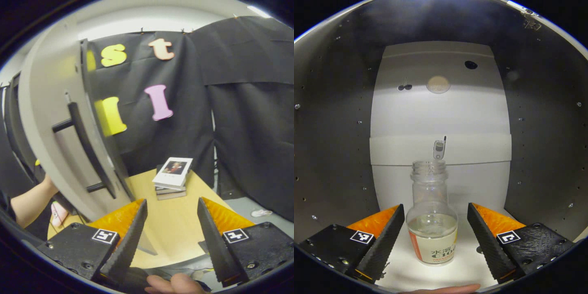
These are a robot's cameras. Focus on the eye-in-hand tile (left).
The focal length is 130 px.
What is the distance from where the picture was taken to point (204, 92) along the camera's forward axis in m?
1.020

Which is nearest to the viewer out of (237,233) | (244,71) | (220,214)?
(237,233)

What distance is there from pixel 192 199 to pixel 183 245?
284 mm

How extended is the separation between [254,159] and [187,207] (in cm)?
73.9

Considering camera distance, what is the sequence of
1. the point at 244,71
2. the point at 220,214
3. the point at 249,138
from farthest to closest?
the point at 249,138 > the point at 244,71 > the point at 220,214

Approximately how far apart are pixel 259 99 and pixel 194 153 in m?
0.783

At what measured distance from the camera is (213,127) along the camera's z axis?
113.7 centimetres

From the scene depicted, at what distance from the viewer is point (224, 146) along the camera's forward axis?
1092 mm

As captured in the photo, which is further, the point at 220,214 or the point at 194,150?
the point at 194,150

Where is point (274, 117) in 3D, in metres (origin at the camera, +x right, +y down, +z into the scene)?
(0.789, -0.249, 0.537)

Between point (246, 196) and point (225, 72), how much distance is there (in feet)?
4.713

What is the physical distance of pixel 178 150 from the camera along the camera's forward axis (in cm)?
113.4

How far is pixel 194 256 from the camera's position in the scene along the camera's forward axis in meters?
0.314

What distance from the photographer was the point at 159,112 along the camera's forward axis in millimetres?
1016

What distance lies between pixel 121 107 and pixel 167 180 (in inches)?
27.34

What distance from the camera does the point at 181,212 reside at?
1.807ft

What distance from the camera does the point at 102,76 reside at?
0.886 m

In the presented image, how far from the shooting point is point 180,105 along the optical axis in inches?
41.02

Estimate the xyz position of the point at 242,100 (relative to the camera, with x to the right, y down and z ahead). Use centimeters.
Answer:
(66.8, -41.3, 74.1)

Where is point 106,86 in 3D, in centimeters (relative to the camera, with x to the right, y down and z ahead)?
(-33.3, -53.6, 92.1)

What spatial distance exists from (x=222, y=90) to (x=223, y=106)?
15.7 cm

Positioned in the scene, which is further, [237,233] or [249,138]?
[249,138]
